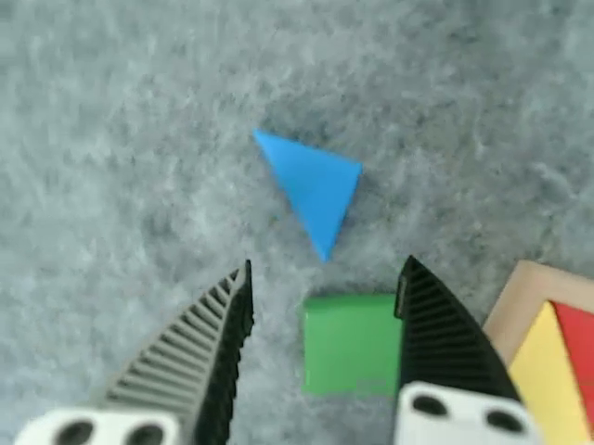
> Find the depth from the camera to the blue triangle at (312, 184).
The depth is 122 millimetres.
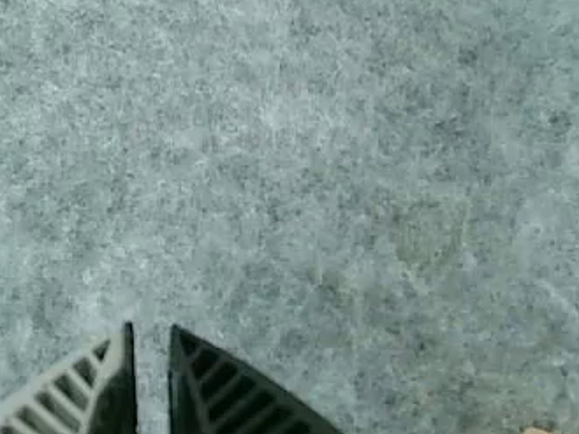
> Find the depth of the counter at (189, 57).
The depth is 185 millimetres.
